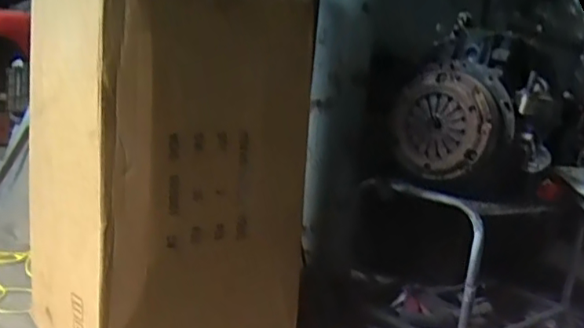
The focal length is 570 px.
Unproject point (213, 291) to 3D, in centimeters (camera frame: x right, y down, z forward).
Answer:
(-18.7, 30.2, 135.7)

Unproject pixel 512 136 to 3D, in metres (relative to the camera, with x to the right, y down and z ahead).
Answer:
(0.544, -0.069, 1.419)

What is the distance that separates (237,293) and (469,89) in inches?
29.95

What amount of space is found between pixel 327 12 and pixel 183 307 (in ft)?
2.713

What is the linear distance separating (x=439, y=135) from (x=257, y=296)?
0.606 metres

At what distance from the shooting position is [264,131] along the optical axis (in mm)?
1183

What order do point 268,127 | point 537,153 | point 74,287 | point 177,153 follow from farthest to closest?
point 537,153 → point 74,287 → point 268,127 → point 177,153

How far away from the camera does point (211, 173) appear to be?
1.182 metres

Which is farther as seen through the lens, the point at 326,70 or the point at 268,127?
the point at 326,70

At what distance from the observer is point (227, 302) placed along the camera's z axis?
1.393 m

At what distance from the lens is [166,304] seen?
1.294 metres

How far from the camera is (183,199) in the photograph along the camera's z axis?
118.5 centimetres

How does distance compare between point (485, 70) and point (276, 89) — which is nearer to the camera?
point (276, 89)

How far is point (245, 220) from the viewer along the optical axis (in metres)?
1.329

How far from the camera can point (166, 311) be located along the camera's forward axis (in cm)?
130.3

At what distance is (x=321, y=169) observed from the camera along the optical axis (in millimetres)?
1678

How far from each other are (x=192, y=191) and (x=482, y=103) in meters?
0.737

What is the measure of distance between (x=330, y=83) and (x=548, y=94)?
57.6 centimetres

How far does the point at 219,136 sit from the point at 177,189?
0.474 feet

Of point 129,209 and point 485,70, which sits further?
point 485,70

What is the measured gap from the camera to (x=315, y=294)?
1.811m

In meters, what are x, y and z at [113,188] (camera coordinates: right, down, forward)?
(-0.348, 0.048, 1.119)

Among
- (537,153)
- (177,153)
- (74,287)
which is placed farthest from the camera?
(537,153)
